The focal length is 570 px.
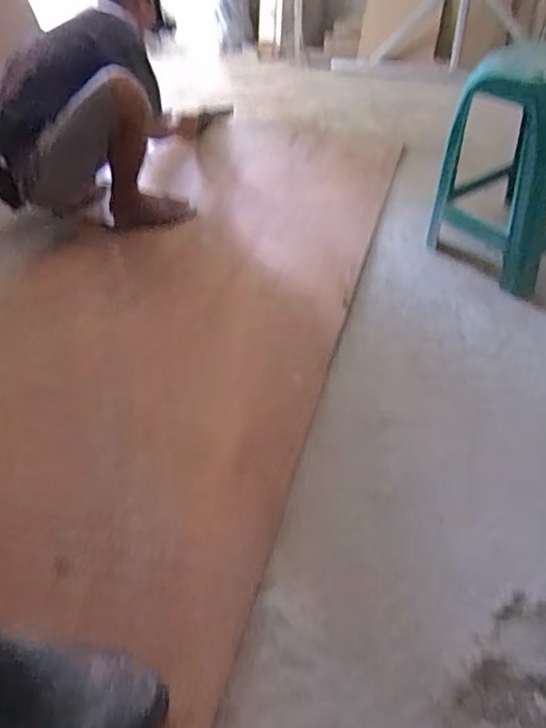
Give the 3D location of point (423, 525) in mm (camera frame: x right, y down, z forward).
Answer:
(242, 256, 921)

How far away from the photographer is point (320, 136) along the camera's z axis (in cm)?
201.1

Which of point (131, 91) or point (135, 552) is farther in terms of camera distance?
point (131, 91)

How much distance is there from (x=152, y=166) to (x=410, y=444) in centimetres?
140.0

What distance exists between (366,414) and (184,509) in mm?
380

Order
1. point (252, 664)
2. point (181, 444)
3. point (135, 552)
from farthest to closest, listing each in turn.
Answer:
point (181, 444), point (135, 552), point (252, 664)

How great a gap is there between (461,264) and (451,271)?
0.040 meters

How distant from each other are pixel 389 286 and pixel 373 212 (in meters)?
0.485

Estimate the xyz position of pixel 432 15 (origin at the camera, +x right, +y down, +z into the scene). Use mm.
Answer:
(717, -1571, 2435)

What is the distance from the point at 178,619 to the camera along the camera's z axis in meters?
0.857

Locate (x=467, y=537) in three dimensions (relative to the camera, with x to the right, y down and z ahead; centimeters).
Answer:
(30.4, 26.7, 89.4)

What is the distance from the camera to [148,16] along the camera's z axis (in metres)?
1.964

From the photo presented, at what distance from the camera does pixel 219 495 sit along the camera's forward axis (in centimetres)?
98.2

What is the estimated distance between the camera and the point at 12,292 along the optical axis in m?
1.657

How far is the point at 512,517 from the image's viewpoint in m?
0.907

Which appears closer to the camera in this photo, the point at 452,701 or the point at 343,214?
the point at 452,701

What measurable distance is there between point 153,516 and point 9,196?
4.418ft

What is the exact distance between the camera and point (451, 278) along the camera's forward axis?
4.452ft

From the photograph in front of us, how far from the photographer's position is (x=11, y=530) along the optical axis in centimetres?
95.4

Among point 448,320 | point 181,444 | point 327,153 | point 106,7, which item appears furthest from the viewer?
point 327,153

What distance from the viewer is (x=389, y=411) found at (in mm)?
1106

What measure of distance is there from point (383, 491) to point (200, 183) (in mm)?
1334

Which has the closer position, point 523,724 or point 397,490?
point 523,724
